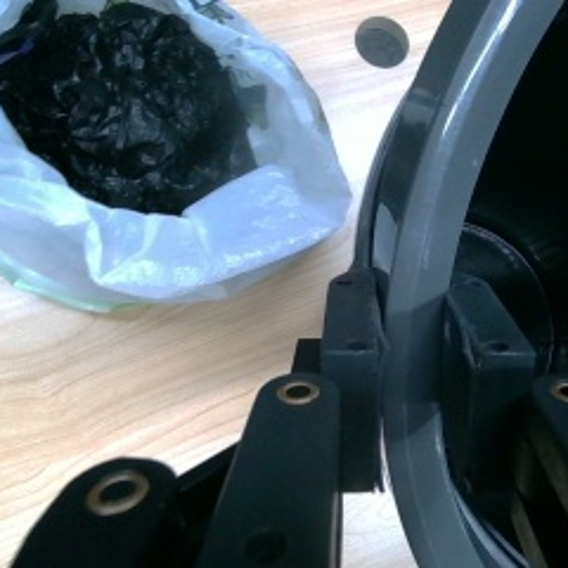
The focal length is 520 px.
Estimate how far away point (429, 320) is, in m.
0.094
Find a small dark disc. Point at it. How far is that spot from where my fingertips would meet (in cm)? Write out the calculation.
Where the fingertips would meet: at (397, 319), depth ≈ 11.4 cm
Small dark disc: at (382, 41), depth ≈ 46.1 cm
Ahead = object depth − fingertip depth = 46.1 − 11.4 = 34.7 cm
Right of the fingertips ≈ 1.6 cm
Down from the fingertips ≈ -22.7 cm
Distance = √(ahead² + right² + down²) = √(34.7² + 1.6² + (-22.7)²) = 41.5 cm
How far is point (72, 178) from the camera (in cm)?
32.5
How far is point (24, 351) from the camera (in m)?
0.375
